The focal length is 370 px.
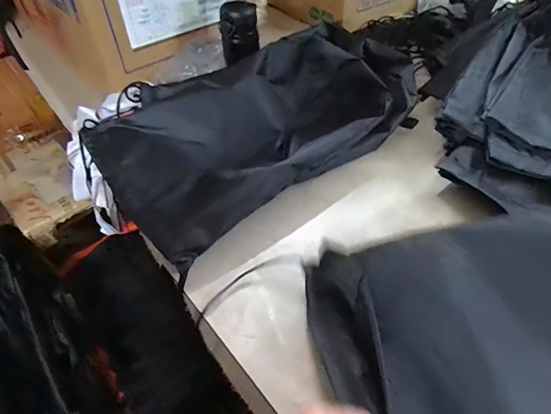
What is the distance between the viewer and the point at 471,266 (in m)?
0.369

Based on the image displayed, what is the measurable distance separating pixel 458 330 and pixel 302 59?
44.2cm

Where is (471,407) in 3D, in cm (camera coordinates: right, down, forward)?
(15.4, 15.8, 29.2)

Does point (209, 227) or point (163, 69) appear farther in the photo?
point (163, 69)

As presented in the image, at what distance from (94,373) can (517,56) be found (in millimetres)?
923

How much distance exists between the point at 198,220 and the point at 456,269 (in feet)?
0.938

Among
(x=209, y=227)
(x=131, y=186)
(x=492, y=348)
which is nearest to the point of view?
(x=492, y=348)

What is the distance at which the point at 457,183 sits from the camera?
0.502 meters

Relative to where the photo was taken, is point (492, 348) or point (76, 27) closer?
point (492, 348)

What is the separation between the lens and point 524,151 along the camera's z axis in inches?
19.18

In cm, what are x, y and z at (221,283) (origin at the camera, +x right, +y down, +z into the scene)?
(-6.1, 8.7, 42.4)

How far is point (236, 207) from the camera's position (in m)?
0.459

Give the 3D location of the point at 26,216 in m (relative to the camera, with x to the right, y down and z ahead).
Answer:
(-0.567, 0.021, 0.846)

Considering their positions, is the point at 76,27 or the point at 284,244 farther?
the point at 76,27

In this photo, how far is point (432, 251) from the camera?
15.00 inches

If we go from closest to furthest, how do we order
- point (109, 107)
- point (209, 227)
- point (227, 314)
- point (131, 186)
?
point (227, 314), point (209, 227), point (131, 186), point (109, 107)

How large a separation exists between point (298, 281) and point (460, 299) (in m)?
0.161

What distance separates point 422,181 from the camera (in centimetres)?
52.8

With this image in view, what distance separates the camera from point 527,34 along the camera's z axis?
629 millimetres

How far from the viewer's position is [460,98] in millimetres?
555

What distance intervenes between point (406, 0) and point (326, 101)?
0.482 metres

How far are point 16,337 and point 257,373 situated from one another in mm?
593

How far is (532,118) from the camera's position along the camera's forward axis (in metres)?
0.518
